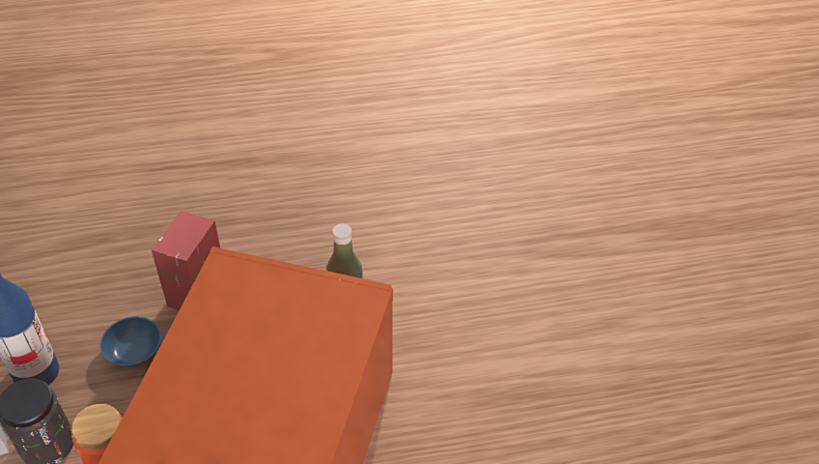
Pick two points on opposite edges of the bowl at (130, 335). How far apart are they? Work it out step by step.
True span ≈ 8.6 cm
Edge pixels: (130, 317), (130, 365)
Apparent span = 365 − 317 = 48 px
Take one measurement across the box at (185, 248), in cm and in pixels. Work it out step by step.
True span ≈ 14.2 cm
Edge pixels: (161, 286), (205, 218)
Apparent span = √((205 − 161)² + (286 − 218)²) = 81 px
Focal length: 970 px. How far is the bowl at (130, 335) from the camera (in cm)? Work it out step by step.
Distance = focal length × true span ÷ apparent span = 970 × 8.6 ÷ 48 = 173.8 cm
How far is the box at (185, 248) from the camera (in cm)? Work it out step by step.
Distance = focal length × true span ÷ apparent span = 970 × 14.2 ÷ 81 = 170.0 cm
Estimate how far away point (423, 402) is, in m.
1.593
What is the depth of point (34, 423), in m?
1.418
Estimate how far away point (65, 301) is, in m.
1.722
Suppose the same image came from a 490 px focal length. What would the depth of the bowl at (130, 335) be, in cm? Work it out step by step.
Distance = focal length × true span ÷ apparent span = 490 × 8.6 ÷ 48 = 87.8 cm
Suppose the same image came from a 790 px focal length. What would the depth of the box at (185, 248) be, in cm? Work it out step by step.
Distance = focal length × true span ÷ apparent span = 790 × 14.2 ÷ 81 = 138.5 cm
